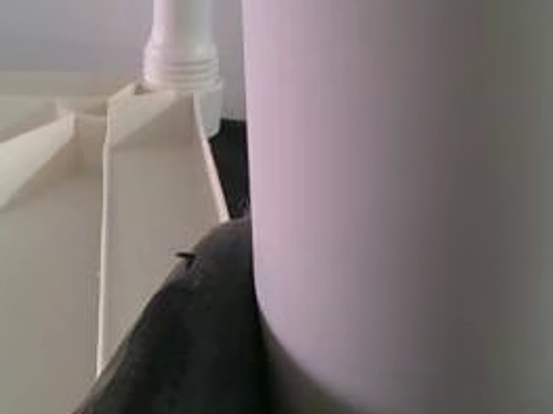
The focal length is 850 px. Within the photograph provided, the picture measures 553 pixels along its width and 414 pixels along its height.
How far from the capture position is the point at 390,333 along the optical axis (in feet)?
0.206

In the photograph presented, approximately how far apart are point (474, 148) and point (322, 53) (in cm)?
1.2

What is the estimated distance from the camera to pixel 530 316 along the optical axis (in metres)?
0.061

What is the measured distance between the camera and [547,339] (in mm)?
62

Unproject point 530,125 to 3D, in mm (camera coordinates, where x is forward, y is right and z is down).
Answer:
(57, 17, -6)

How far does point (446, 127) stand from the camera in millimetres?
57

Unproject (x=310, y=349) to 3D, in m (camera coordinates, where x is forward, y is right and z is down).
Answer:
(0.067, 0.003, 0.011)

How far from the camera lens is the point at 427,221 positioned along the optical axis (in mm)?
59

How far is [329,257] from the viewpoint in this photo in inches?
2.50

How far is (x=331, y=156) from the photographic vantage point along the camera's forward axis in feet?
0.201

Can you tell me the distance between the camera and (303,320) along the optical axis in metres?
0.067

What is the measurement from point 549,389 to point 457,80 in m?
0.025

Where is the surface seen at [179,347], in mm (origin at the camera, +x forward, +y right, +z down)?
(67, -7, 11)

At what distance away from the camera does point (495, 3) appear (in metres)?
0.055

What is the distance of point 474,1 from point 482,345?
0.025 meters

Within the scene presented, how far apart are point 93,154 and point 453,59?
45.4 cm

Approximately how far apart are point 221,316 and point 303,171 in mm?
15
